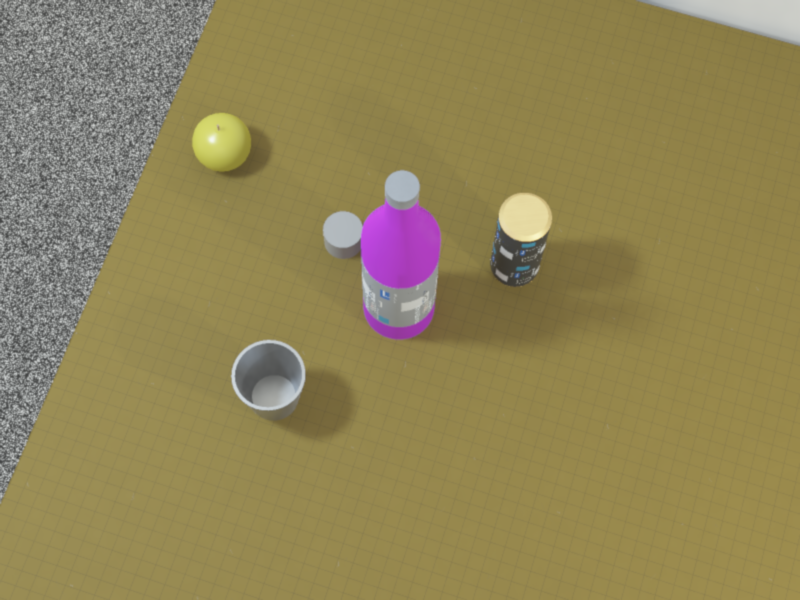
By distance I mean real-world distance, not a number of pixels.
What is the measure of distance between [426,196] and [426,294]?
0.190 m

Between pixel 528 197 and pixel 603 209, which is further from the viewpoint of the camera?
pixel 603 209

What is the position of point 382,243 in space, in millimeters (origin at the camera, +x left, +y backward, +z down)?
(16, -1308, -52)

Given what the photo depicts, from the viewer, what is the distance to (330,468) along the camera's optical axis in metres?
1.453

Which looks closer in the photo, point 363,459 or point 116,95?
point 363,459

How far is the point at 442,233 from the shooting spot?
154.7 cm

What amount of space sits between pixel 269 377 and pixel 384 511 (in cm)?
18.6

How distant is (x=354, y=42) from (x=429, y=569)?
2.005 feet

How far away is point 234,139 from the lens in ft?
5.001

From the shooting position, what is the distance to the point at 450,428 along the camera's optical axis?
4.821 ft

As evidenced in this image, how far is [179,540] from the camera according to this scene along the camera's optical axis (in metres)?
1.425

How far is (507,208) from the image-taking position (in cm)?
141.1

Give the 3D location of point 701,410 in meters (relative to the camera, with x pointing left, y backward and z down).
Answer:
(-0.315, -1.479, 0.116)

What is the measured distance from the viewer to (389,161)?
1577 millimetres

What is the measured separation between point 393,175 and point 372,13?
1.523ft

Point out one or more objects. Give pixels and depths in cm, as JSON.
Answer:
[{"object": "bottle", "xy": [400, 261], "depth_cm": 131.6}, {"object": "cup", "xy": [269, 378], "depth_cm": 148.2}]

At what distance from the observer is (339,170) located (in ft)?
5.159

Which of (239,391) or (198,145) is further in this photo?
(198,145)
